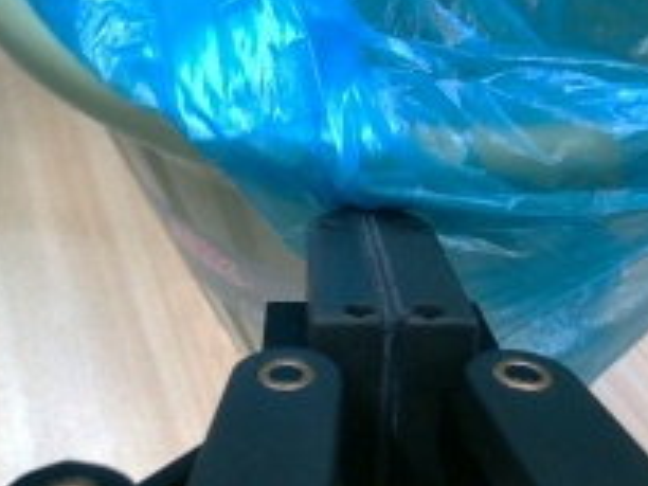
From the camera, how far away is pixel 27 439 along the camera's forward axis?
273 millimetres

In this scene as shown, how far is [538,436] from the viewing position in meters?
0.064

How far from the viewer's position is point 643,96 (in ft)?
0.332

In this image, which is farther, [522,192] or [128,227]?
[128,227]

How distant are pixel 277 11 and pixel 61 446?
0.724 ft

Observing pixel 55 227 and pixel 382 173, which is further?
pixel 55 227

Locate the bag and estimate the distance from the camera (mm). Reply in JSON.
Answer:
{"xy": [338, 58], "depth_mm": 108}

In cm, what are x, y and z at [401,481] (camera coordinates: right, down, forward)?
(0.9, 2.9, 8.4)

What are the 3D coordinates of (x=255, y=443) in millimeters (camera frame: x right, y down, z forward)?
(-6, 18, 63)

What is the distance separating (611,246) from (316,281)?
67 millimetres

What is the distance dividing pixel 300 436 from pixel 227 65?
6.3cm

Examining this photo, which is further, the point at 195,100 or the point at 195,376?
the point at 195,376

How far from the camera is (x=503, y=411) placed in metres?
0.067

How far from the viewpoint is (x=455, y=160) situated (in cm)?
10.1

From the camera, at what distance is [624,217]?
11.2 centimetres

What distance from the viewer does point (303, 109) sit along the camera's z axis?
10.2 cm

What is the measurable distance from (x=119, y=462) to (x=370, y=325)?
221 mm

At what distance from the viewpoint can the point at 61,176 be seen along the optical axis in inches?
13.52
